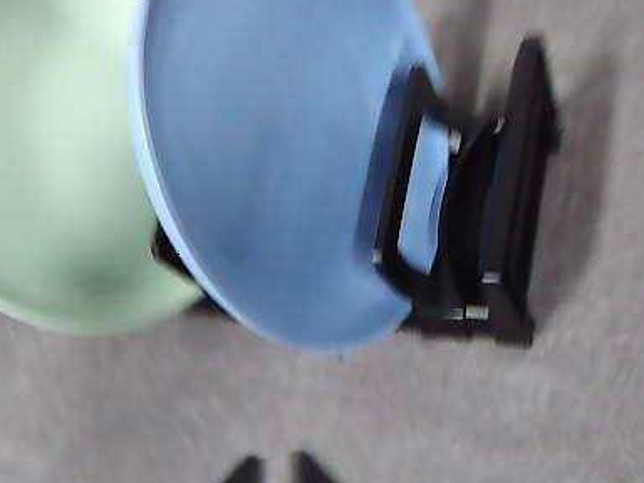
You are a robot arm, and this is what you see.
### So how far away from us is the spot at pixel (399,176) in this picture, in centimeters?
34.0 centimeters

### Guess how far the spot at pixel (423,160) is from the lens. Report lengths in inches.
15.1 inches

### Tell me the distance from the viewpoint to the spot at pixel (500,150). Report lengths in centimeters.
32.6 centimeters

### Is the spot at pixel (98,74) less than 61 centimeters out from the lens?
yes

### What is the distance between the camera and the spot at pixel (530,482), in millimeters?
334 millimeters

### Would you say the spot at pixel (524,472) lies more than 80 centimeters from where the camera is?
no

